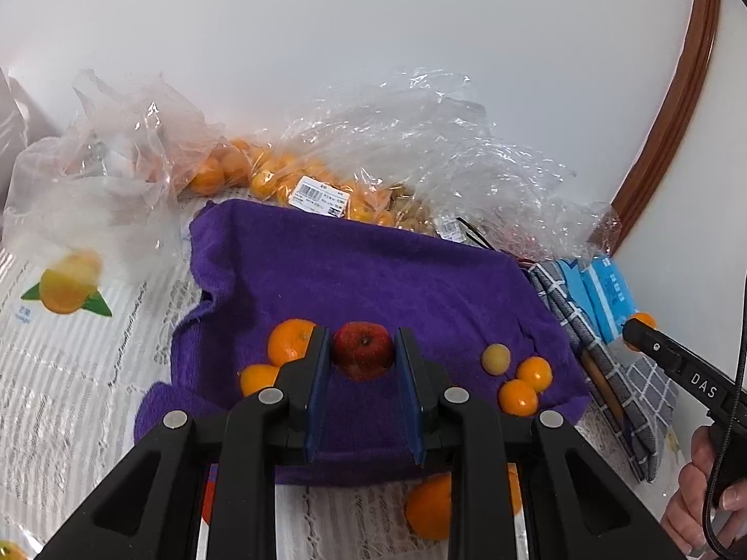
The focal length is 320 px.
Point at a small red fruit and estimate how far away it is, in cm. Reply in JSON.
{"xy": [362, 347], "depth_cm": 10.9}
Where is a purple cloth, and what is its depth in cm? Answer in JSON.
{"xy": [265, 266], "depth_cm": 25.5}
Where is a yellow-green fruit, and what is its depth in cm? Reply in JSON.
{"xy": [496, 354], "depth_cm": 24.5}
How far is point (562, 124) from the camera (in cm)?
42.6
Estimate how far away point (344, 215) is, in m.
0.329
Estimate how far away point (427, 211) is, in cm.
36.8
